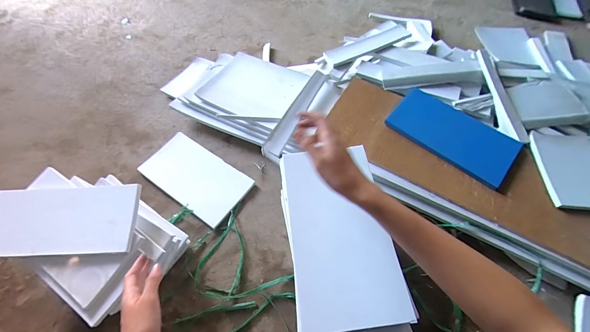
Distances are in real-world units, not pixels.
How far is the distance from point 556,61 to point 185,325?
1318mm

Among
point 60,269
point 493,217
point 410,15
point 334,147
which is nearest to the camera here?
point 334,147

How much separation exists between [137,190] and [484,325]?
0.568 meters

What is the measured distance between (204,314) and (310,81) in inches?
24.08

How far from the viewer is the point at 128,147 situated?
768 millimetres

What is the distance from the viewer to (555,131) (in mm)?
656

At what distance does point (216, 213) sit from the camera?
2.103 ft

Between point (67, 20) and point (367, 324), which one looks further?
point (67, 20)

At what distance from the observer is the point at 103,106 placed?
2.788 ft

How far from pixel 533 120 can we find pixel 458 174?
0.310 meters

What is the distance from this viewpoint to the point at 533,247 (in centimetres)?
53.9

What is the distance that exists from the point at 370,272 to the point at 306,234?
4.19 inches

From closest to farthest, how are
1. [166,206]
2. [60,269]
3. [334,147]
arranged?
1. [334,147]
2. [60,269]
3. [166,206]

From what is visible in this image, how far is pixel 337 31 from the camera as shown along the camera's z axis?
1.035 m

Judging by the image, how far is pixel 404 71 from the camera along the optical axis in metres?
0.753

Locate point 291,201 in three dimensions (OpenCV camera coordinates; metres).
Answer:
(-0.006, 0.059, 0.437)

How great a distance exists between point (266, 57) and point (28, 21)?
3.519 ft

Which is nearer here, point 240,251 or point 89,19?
point 240,251

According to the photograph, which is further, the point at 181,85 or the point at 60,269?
the point at 181,85

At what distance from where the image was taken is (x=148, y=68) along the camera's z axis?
3.097 feet

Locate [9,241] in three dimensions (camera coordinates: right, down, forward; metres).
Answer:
(-0.513, 0.135, 0.475)

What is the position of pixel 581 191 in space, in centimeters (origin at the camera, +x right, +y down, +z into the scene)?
(78.0, 6.9, 71.9)

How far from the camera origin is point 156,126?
0.805 m
